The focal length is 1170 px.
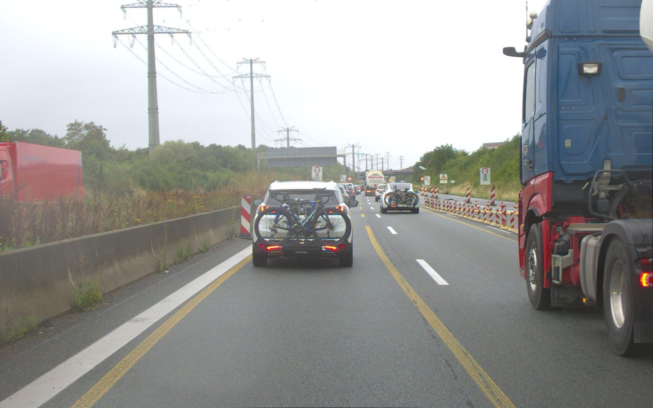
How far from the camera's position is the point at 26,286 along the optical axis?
11.8m

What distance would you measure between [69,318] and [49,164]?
45.9m

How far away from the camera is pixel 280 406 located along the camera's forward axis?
808cm

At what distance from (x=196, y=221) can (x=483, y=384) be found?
16.3 metres

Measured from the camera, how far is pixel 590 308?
498 inches

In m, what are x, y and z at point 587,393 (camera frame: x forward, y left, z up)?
(8.55, -1.93, -1.41)

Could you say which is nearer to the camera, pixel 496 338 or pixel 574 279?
pixel 496 338

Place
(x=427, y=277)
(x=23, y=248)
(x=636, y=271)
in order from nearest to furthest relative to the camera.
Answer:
(x=636, y=271), (x=23, y=248), (x=427, y=277)

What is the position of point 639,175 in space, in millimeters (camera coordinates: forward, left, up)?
(12537, -3393, 255)

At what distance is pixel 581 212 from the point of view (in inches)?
504

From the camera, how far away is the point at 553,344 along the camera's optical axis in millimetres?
11304

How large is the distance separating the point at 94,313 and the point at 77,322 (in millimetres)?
928

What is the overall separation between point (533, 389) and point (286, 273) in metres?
11.1

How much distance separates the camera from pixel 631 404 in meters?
8.23

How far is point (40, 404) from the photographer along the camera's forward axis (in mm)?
8088

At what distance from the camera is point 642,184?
44.0ft

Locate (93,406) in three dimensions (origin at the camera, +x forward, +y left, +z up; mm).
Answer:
(8023, 1592, -1411)

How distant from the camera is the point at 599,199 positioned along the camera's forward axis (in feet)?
41.6

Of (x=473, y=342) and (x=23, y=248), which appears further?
(x=23, y=248)

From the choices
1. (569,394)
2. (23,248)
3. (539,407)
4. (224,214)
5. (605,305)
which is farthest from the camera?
(224,214)

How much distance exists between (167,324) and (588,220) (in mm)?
4756

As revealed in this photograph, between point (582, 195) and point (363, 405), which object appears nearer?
point (363, 405)

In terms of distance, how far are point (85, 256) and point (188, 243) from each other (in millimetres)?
8498
